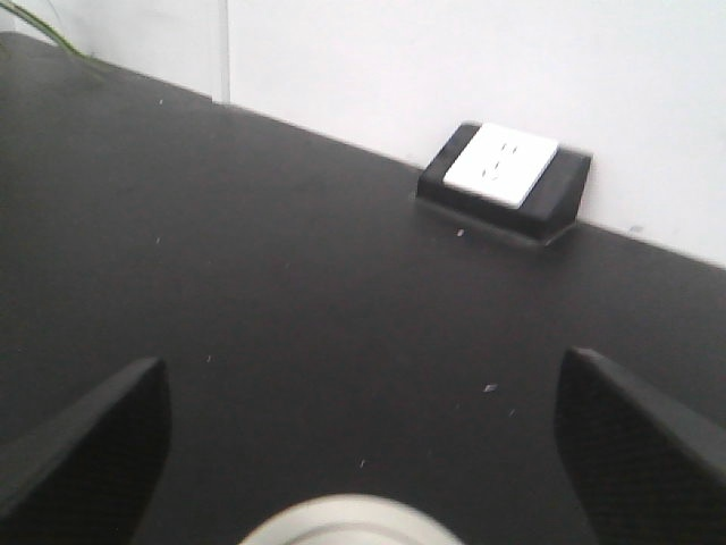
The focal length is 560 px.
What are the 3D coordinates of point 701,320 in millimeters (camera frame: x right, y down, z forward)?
(260, 51, 431)

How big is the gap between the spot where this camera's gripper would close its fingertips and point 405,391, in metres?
0.22

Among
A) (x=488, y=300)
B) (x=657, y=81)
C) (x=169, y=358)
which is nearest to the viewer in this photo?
(x=169, y=358)

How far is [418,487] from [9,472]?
231 mm

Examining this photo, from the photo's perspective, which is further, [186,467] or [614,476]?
[186,467]

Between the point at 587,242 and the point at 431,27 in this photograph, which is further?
the point at 431,27

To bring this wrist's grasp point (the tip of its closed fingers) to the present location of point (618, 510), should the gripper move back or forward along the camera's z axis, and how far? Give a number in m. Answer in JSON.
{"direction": "back", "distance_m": 0.043}

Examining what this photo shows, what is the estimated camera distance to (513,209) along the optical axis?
53.2cm

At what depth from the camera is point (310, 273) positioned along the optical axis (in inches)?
17.58

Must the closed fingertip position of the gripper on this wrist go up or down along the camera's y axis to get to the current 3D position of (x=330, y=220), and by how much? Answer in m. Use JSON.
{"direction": "up", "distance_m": 0.062}

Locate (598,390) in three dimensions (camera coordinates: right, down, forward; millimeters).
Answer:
(41, 23, 97)

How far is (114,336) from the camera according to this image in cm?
35.5

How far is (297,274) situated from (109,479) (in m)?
0.37

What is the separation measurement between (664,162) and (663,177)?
0.01 m

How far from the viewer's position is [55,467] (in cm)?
7.4

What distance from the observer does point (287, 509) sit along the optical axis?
25.7 cm

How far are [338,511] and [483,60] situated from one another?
0.54 meters

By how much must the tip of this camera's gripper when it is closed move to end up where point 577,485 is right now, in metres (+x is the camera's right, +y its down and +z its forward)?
(0.040, 0.014, -0.015)

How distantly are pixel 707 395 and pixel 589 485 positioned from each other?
0.33 m

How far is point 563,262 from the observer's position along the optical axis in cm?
49.7

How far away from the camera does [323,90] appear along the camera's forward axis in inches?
29.87

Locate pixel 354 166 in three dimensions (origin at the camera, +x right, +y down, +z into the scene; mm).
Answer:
(-10, -107, 679)

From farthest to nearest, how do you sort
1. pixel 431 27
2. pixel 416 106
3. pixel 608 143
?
pixel 416 106 → pixel 431 27 → pixel 608 143

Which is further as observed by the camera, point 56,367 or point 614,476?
point 56,367

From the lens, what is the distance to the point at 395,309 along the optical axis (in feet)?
1.34

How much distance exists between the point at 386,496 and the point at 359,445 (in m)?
0.03

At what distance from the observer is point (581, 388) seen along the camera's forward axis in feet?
0.36
